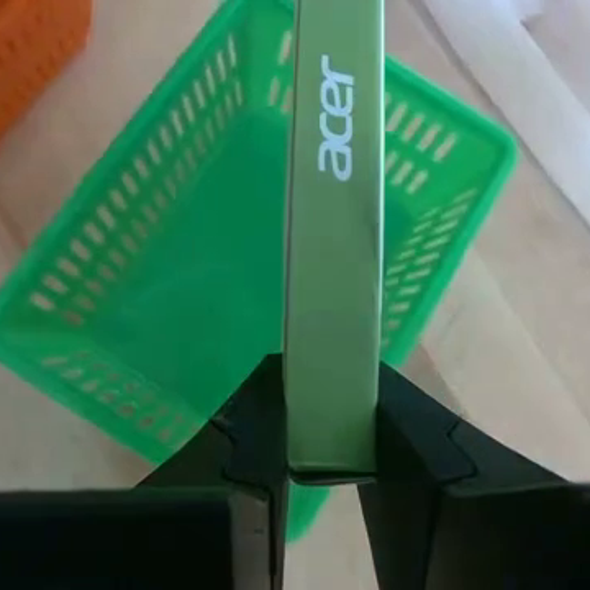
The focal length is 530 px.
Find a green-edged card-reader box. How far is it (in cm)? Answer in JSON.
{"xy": [336, 125], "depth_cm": 8.8}
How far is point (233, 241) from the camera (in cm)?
22.3
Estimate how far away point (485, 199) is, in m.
0.175
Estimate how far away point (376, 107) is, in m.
0.089
